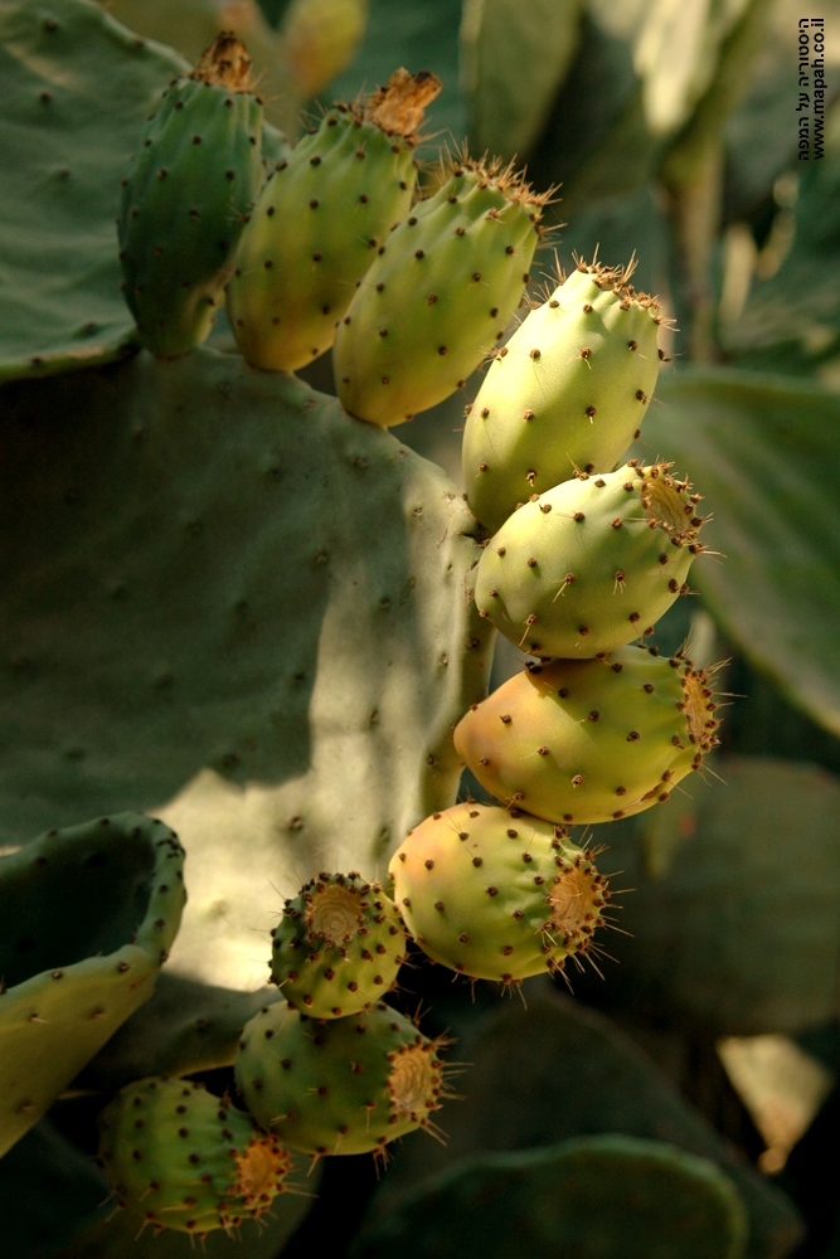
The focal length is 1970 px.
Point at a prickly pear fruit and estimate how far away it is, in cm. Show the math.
Pixel: (192, 199)
Edges: (156, 353), (227, 33)
Size in the image = sqrt((227 - 156)^2 + (353 - 33)^2) = 328 px
Physical size: about 8.5 cm
Distance from the camera = focal length * physical size / size in the image = 1970 * 8.5 / 328 = 51.1 cm
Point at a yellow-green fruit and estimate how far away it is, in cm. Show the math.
Pixel: (324, 223)
Edges: (248, 361), (407, 72)
Size in the image = sqrt((407 - 248)^2 + (361 - 72)^2) = 330 px
Physical size: about 8.1 cm
Distance from the camera = focal length * physical size / size in the image = 1970 * 8.1 / 330 = 48.4 cm
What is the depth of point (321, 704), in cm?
48.8
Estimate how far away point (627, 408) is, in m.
0.429
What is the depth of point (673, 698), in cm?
41.6
